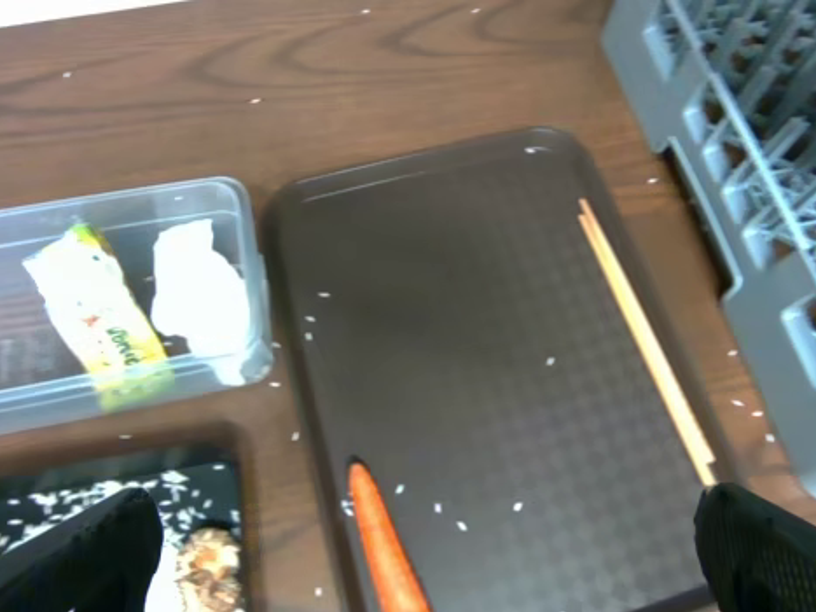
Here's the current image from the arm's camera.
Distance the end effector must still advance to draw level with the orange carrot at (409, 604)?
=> Around 7.2 inches.
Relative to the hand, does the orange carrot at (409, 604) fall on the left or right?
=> Left.
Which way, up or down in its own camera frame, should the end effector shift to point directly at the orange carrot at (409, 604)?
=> Down.
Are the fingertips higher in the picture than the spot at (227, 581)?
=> Yes.
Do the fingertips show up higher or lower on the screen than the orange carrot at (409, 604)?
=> Higher.
